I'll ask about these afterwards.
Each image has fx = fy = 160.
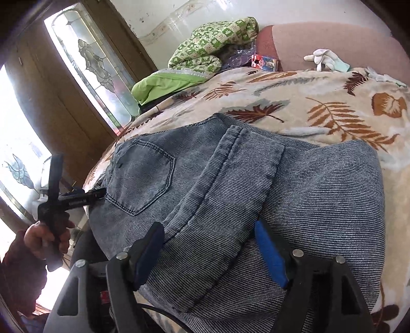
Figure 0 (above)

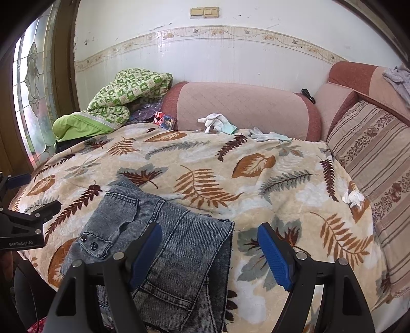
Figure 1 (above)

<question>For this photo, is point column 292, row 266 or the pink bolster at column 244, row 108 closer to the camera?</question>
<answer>Point column 292, row 266</answer>
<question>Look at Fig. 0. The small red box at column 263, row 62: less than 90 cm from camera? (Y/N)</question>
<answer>Y</answer>
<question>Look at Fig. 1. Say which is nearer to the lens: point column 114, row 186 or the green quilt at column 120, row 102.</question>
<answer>Point column 114, row 186</answer>
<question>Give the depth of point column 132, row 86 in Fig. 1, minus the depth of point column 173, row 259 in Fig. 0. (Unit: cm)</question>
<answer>49.7 cm</answer>
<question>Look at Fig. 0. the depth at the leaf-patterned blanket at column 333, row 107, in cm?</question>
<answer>18.4 cm</answer>
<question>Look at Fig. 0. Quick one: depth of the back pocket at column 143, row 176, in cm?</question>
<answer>21.3 cm</answer>
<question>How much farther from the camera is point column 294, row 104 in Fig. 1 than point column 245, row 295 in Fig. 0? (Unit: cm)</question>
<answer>53.1 cm</answer>
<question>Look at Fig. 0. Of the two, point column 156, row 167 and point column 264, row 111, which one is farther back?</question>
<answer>Point column 264, row 111</answer>
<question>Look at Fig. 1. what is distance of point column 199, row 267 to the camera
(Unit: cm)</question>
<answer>18.7 cm</answer>
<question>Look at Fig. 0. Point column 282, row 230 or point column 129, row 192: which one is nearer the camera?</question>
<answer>Point column 282, row 230</answer>
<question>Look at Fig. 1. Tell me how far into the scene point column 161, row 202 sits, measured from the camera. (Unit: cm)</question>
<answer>23.0 cm</answer>
